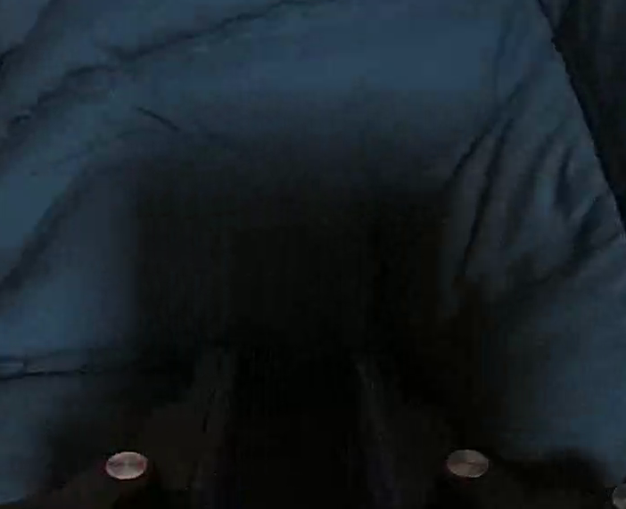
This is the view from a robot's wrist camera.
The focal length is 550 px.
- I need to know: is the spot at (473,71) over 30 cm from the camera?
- No
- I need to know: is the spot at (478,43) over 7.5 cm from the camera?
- Yes
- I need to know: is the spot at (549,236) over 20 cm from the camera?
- No
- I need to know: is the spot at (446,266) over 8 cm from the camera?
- Yes
